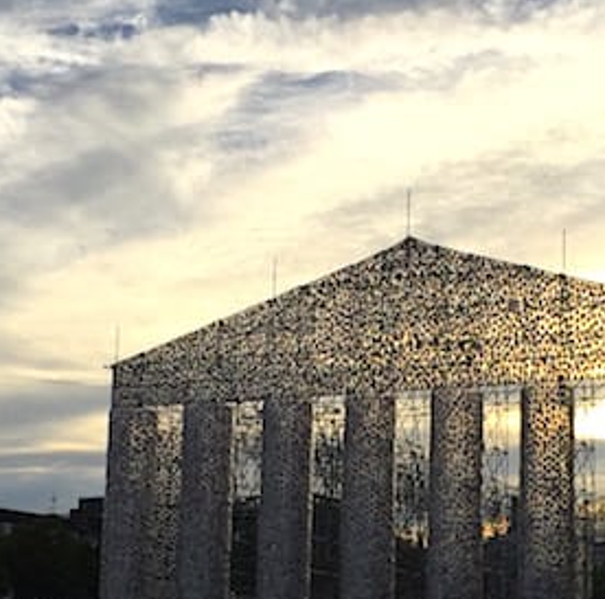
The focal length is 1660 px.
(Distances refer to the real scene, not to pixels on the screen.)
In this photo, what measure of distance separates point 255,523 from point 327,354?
8361 mm

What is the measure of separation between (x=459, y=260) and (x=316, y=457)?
1090 centimetres

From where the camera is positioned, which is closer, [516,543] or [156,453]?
[516,543]

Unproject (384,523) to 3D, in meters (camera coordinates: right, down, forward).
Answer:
(3.32, 9.01, 67.23)

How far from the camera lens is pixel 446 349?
66.3 meters

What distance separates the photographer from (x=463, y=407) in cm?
6547

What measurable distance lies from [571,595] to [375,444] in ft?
34.9

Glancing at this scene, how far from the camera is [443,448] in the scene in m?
65.2

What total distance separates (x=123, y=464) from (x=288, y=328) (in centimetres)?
1053

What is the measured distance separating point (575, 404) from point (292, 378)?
13.4 m

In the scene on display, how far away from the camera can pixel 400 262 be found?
68493mm

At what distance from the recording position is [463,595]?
6401 cm

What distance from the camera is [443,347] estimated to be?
66.4 metres

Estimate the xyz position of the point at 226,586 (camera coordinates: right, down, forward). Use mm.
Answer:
(-3234, 12362, 72330)

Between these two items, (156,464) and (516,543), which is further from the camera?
(156,464)

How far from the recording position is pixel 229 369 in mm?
72917

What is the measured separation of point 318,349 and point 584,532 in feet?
46.8

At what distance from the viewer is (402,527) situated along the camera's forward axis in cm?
6763

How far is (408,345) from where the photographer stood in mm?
67330

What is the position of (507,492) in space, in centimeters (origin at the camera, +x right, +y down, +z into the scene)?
(799, 752, 6473)
